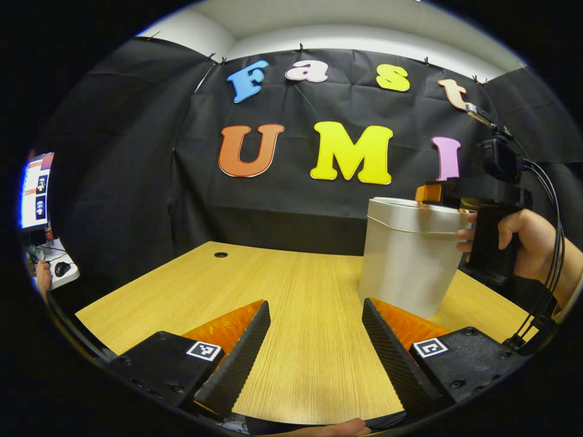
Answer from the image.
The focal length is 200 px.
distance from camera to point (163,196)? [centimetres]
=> 81.6 cm
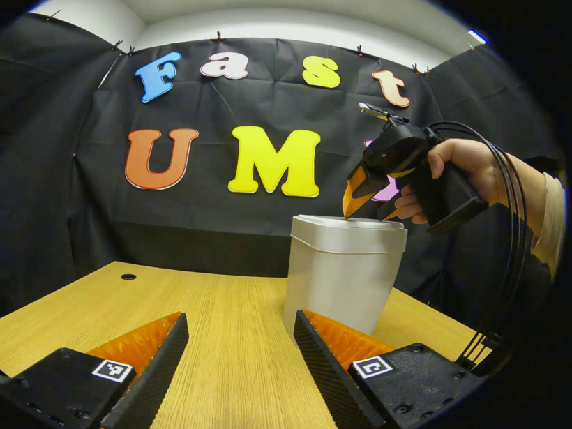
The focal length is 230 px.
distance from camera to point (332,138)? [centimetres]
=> 91.2 cm
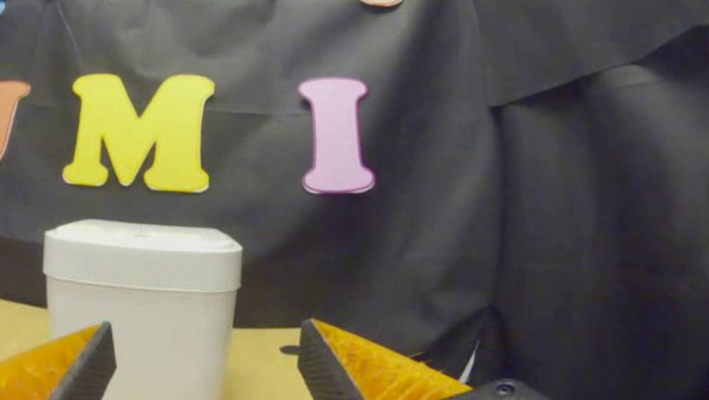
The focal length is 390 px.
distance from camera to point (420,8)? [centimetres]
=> 92.5 cm
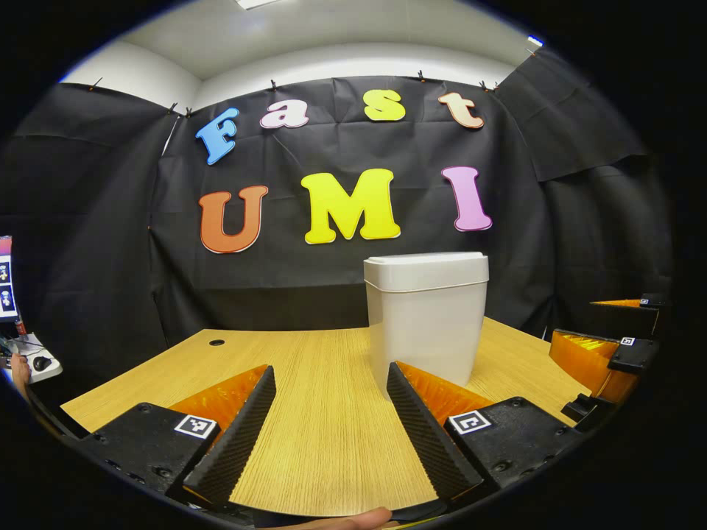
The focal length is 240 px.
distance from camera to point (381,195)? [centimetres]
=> 85.1 cm
